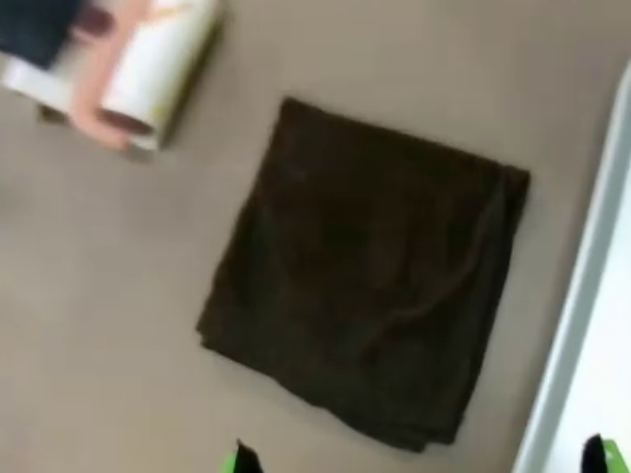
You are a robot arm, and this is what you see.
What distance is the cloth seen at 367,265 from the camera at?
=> 32.5 cm or so.
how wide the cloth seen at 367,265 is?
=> Around 16.3 cm across.
